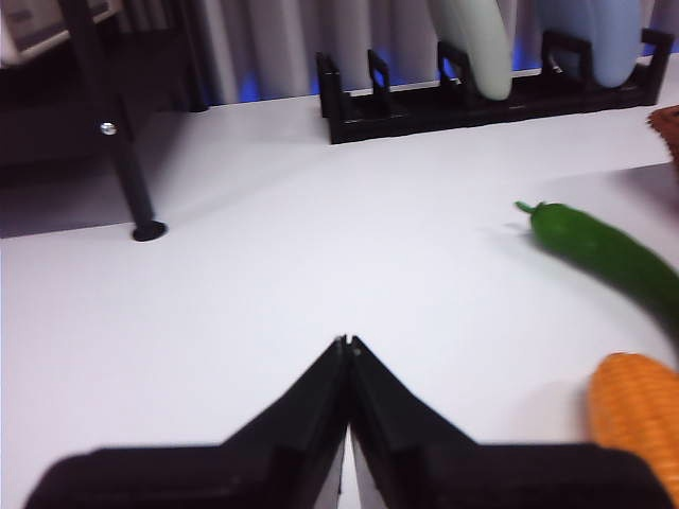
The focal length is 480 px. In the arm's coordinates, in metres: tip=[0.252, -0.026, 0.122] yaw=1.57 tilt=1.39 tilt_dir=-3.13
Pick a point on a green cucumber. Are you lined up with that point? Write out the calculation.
Green cucumber: at (610, 256)
Where the gripper would land if it went straight down: below the picture
Gap right in the picture ≈ 0.161 m
Gap up in the picture ≈ 0.158 m
Picture right, in the arm's axes = (cos(yaw), sin(yaw)) = (cos(1.57), sin(1.57)) = (0.001, 1.000)
Picture up, in the arm's axes = (-sin(yaw), cos(yaw)) = (-1.000, 0.001)
Move = gap right × picture right + gap up × picture up = 0.161 × (0.001, 1.000) + 0.158 × (-1.000, 0.001) = (-0.158, 0.161) m
Target = tip + move = (0.252, -0.026) + (-0.158, 0.161) = (0.094, 0.135) m
Distance to move = √((-0.158)² + 0.161²) = 0.226 m
Lined up (within 0.02 m)? 0.226 ≥ 0.02, so no
